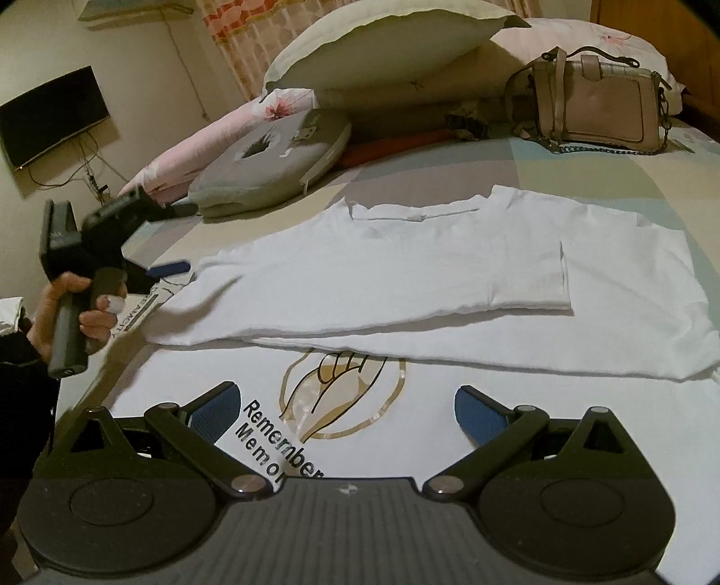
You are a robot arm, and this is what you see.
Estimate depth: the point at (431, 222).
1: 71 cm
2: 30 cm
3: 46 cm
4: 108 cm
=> 2
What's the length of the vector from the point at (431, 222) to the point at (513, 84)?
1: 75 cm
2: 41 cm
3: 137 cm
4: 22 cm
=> 2
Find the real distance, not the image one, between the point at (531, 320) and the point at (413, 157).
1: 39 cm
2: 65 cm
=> 1
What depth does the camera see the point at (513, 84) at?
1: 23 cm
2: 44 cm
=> 2
